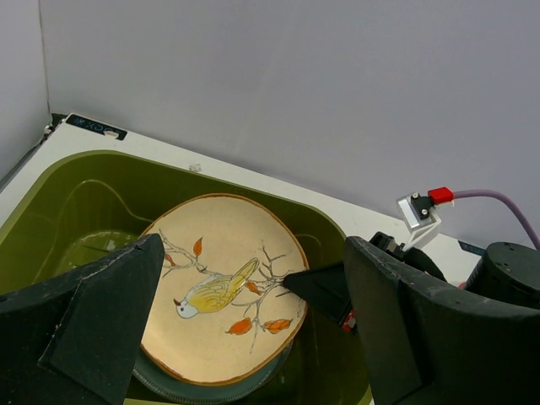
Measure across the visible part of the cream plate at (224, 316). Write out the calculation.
Actual size: about 20.8 cm
Edge pixels: (222, 384), (227, 195)
Size in pixels = sqrt((227 - 222)^2 + (384 - 195)^2) = 189 px
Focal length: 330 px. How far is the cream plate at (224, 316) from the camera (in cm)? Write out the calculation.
Distance from the camera = focal length * actual size / size in pixels = 330 * 20.8 / 189 = 36.3 cm
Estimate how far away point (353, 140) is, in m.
0.695
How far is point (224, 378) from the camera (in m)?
0.331
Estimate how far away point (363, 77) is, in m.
0.598
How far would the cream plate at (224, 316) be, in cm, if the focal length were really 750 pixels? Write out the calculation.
Distance from the camera = focal length * actual size / size in pixels = 750 * 20.8 / 189 = 82.5 cm
